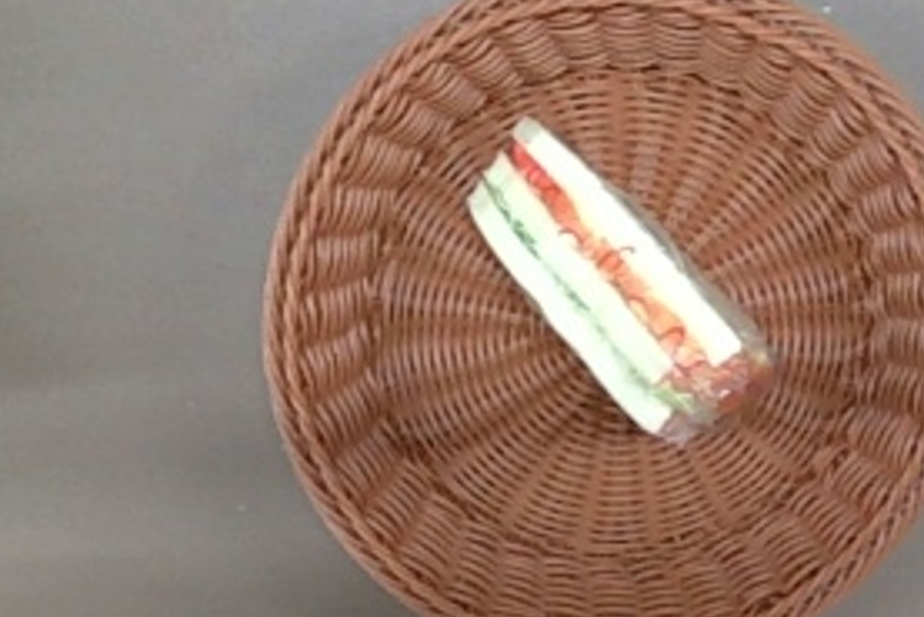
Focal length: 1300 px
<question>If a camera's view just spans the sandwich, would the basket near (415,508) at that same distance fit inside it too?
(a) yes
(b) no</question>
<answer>b</answer>
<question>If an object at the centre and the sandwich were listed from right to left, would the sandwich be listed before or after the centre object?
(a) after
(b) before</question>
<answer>b</answer>
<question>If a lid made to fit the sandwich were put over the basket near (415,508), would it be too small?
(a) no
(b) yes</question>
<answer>b</answer>
